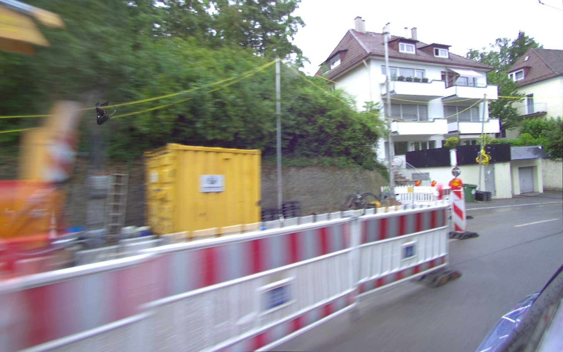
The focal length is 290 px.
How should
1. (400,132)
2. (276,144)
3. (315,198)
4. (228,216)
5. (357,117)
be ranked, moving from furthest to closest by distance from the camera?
(400,132) > (357,117) > (315,198) > (276,144) > (228,216)

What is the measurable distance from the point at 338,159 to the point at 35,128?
464 inches

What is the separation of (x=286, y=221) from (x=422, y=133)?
666 inches

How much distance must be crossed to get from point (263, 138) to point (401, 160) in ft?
44.7

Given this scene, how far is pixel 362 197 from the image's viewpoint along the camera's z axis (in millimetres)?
11365

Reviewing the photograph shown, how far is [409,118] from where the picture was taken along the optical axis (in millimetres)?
23102

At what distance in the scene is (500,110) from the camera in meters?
30.3

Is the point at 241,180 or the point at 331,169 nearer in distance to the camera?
the point at 241,180

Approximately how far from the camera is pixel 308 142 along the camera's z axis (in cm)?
1294

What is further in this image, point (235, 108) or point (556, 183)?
point (556, 183)

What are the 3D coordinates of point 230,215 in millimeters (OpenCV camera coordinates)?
(-1216, 1057, 7497)

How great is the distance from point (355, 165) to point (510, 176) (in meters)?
12.5

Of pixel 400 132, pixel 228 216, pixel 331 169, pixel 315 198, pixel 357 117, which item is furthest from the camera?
pixel 400 132

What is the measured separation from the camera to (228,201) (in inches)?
295

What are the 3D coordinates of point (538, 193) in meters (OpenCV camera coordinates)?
(18.94, 1.46, 21.17)

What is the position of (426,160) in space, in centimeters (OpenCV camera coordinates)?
(977, -79, 1907)

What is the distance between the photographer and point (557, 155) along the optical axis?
24536mm

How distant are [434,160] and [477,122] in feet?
26.9

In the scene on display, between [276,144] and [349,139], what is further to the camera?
[349,139]

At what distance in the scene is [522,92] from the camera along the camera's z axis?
1182 inches

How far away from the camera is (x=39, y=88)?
3.16 metres

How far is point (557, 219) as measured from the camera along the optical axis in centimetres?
959

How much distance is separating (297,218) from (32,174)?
8.77m
